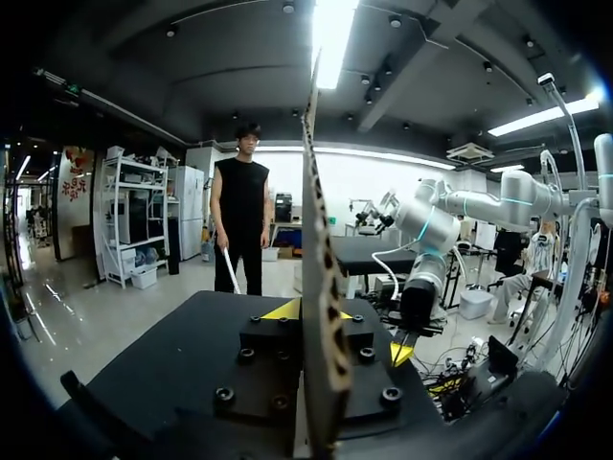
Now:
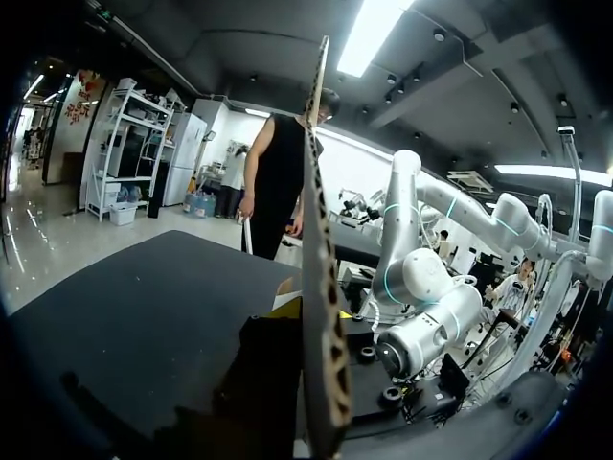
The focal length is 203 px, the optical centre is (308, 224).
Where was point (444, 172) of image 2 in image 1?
[443, 153]
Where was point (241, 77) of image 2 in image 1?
[223, 118]
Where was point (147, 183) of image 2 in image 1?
[161, 242]
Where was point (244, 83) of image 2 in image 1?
[228, 123]
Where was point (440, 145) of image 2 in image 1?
[430, 128]
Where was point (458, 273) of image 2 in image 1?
[484, 250]
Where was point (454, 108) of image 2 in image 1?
[432, 88]
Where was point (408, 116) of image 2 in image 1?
[392, 110]
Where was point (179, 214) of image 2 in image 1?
[199, 264]
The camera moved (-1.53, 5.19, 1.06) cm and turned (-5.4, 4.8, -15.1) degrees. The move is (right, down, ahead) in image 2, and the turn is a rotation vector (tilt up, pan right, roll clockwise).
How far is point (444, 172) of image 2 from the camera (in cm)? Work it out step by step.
Same point in image 1: (443, 153)
Lens distortion: too large to triangulate
Depth ≈ 453.0 cm
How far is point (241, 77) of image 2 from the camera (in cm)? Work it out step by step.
Same point in image 1: (223, 118)
Lens distortion: too large to triangulate
Depth ≈ 366.3 cm
